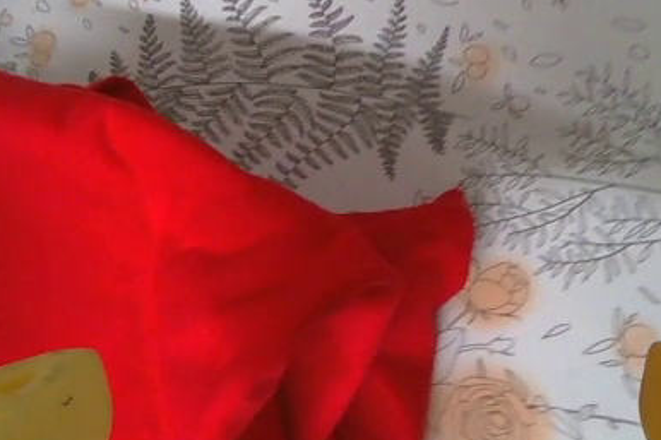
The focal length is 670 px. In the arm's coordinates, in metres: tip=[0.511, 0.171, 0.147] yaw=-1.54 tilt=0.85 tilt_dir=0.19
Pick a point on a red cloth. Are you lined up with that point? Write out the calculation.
Red cloth: at (257, 321)
Where the gripper would land, going straight down: (447, 388)
Gap right in the image: about -0.036 m
Gap up in the image: about 0.014 m
Image right, in the arm's axes = (cos(yaw), sin(yaw)) = (cos(-1.54), sin(-1.54)) = (0.031, -1.000)
Image up, in the arm's axes = (-sin(yaw), cos(yaw)) = (1.000, 0.031)
Move = gap right * image right + gap up * image up = -0.036 * (0.031, -1.000) + 0.014 * (1.000, 0.031) = (0.013, 0.036) m
Goal = tip + move = (0.511, 0.171) + (0.013, 0.036) = (0.524, 0.207) m
Length of the move = sqrt(0.013^2 + 0.036^2) = 0.038 m
Lined up (within 0.02 m)? 0.038 >= 0.02, so no
